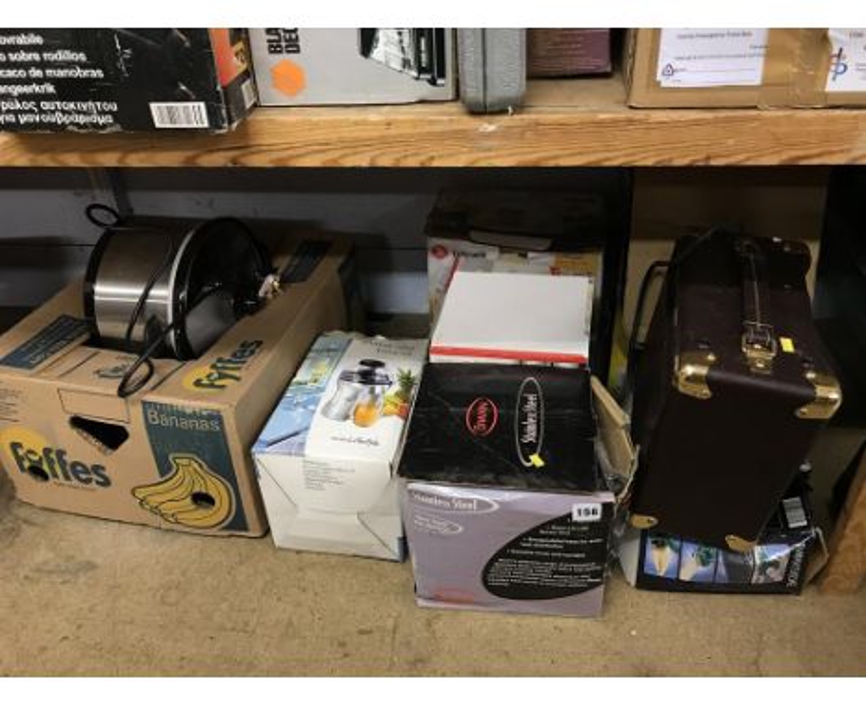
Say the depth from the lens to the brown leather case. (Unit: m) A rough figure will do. roughly 1.4 meters
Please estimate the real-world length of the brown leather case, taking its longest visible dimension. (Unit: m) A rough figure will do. roughly 0.4 meters
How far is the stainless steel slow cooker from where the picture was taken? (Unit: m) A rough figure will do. roughly 1.7 meters
